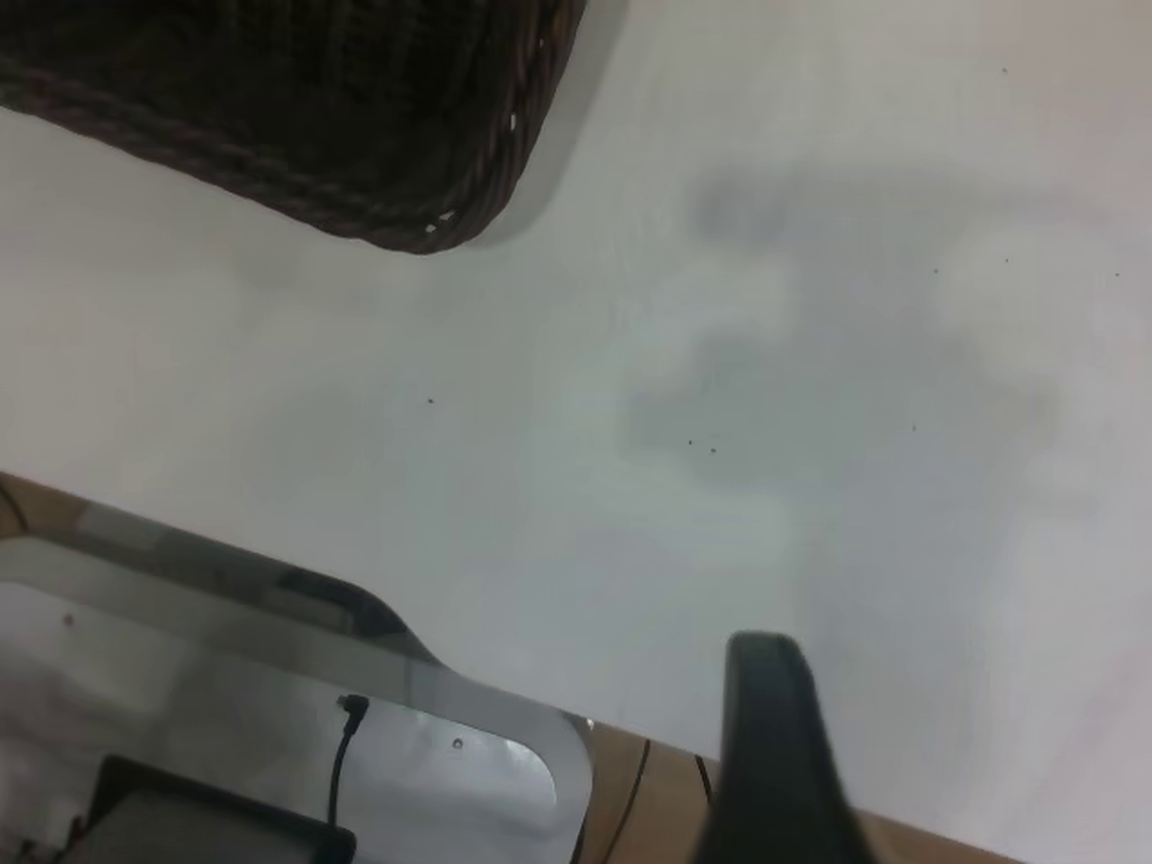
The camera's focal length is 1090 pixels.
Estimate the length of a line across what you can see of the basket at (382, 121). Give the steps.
True span ~ 15.0 cm
Edges: (65, 126), (540, 126)
Span in the image = 540 - 65 = 475 px
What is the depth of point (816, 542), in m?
0.445
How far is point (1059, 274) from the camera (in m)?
0.419
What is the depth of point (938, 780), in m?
0.459
